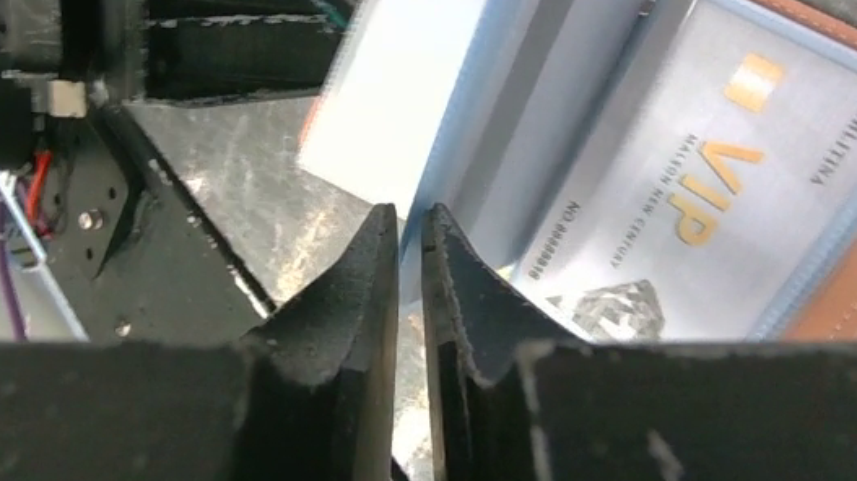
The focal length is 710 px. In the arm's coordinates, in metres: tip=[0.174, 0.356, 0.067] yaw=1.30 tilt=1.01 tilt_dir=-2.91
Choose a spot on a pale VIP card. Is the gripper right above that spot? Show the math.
Pale VIP card: pixel (758, 135)
Spot straight below the gripper: (495, 198)
Error right in the picture ~ 0.059 m
Error up in the picture ~ 0.017 m
Picture right, in the arm's axes = (cos(yaw), sin(yaw)) = (cos(1.30), sin(1.30)) = (0.267, 0.964)
Picture up, in the arm's axes = (-sin(yaw), cos(yaw)) = (-0.964, 0.267)
Move = error right * picture right + error up * picture up = 0.059 * (0.267, 0.964) + 0.017 * (-0.964, 0.267) = (-0.001, 0.061) m
New position = tip + move = (0.174, 0.356) + (-0.001, 0.061) = (0.173, 0.417) m
Distance to move = sqrt((-0.001)**2 + 0.061**2) = 0.061 m
Lined up (within 0.02 m)? 0.061 >= 0.02, so no
